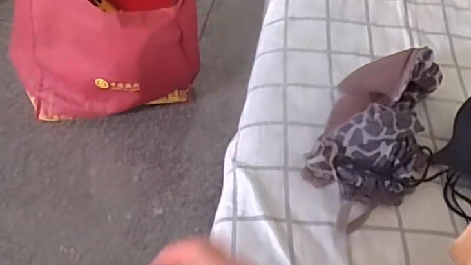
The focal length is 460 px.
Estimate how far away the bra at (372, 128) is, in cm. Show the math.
Edges: (426, 47), (343, 231)
True size ≈ 24.7 cm
Apparent size = √((426 - 343)² + (231 - 47)²) = 202 px
Distance = focal length × true size / apparent size = 460 × 24.7 / 202 = 56.2 cm
